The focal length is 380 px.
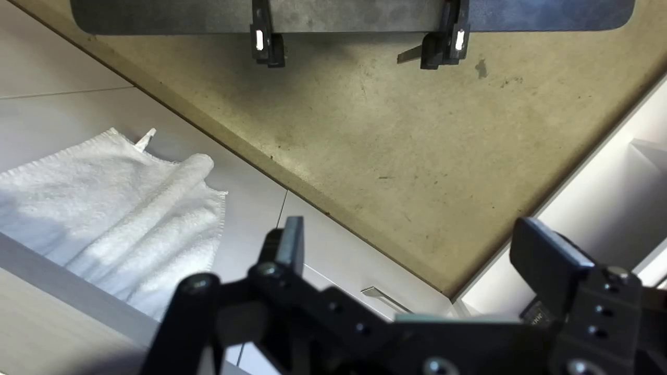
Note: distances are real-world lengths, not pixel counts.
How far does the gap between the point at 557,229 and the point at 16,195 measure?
1.381 metres

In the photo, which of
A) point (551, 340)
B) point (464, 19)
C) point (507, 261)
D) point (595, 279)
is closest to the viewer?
point (551, 340)

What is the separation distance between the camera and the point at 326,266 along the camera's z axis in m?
0.934

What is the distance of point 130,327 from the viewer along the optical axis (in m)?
0.392

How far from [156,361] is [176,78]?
4.332 ft

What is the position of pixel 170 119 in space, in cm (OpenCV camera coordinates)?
(-47.4, -20.0, 111.0)

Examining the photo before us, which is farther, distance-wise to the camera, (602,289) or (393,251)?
(393,251)

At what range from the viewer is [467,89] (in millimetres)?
1251

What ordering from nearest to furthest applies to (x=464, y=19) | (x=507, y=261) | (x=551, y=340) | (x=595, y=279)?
(x=551, y=340), (x=595, y=279), (x=464, y=19), (x=507, y=261)

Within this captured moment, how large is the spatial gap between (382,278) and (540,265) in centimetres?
100.5

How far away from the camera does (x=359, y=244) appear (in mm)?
1259

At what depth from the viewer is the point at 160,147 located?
91.2 cm

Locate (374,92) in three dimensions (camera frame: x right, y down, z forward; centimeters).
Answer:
(13.6, -31.4, 125.5)

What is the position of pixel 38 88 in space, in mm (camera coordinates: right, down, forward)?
(-601, -203, 780)

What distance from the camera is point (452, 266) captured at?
57.13 inches

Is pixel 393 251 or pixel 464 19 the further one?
pixel 393 251

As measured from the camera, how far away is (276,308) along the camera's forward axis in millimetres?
103

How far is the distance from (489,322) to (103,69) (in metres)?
1.297

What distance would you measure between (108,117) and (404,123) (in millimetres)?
861

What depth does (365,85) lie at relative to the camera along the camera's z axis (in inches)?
49.12

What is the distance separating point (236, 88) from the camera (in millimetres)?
1255

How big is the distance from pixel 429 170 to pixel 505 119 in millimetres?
298

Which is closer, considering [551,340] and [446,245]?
[551,340]
